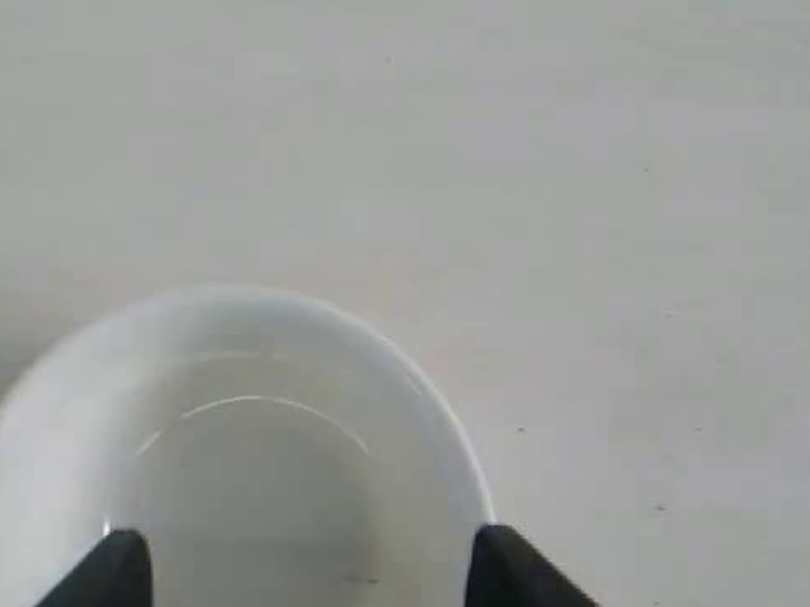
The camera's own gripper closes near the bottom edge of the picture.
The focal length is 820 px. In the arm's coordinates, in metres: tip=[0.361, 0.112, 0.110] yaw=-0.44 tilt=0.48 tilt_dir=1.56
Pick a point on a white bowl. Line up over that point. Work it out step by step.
White bowl: pixel (293, 469)
Spot straight below the gripper: (385, 512)
Offset right in the picture ≈ -0.027 m
Offset up in the picture ≈ 0.011 m
Picture right, in the arm's axes = (cos(yaw), sin(yaw)) = (cos(-0.44), sin(-0.44)) = (0.905, -0.426)
Picture up, in the arm's axes = (-sin(yaw), cos(yaw)) = (0.426, 0.905)
Move = offset right · picture right + offset up · picture up = -0.027 · (0.905, -0.426) + 0.011 · (0.426, 0.905) = (-0.020, 0.021) m
New position = tip + move = (0.361, 0.112) + (-0.020, 0.021) = (0.341, 0.133) m
Distance to move = √((-0.020)² + 0.021²) = 0.029 m
Lined up before the move (within 0.02 m)? 0.029 ≥ 0.02, so no
